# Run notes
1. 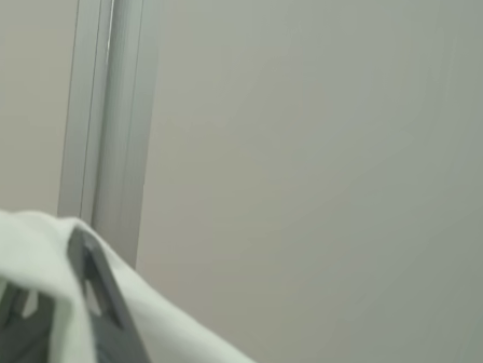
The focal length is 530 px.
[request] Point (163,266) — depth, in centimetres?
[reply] 45.8
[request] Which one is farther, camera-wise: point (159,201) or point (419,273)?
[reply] point (419,273)
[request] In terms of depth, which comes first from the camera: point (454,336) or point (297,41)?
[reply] point (297,41)
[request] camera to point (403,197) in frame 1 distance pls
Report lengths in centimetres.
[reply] 62.7
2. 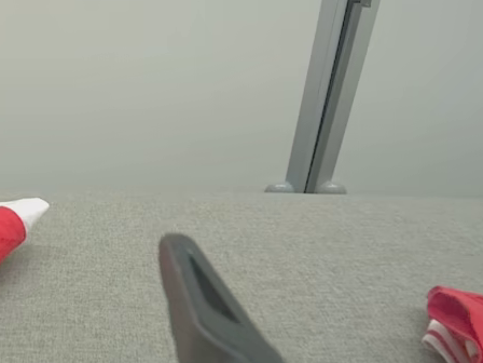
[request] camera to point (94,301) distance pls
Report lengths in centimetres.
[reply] 28.0
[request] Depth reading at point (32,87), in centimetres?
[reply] 65.0
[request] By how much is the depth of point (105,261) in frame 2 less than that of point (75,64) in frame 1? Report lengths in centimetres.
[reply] 10.0
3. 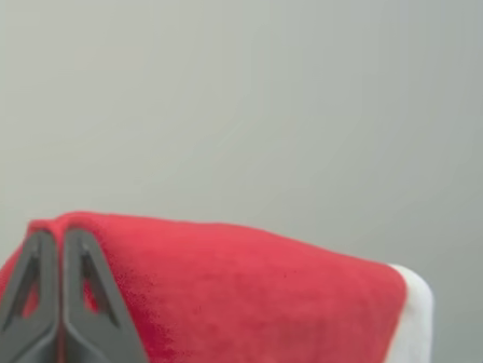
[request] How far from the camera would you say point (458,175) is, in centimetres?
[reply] 53.0
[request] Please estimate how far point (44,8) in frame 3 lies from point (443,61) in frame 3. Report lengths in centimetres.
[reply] 31.6
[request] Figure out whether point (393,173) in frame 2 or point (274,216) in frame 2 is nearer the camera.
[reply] point (274,216) in frame 2
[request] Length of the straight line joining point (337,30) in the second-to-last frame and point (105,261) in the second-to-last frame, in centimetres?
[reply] 49.8
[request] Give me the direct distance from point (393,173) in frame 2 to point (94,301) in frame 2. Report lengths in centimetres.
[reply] 60.7
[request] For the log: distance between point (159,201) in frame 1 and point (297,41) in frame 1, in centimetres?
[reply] 20.7
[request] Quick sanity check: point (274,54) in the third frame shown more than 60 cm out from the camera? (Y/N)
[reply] N
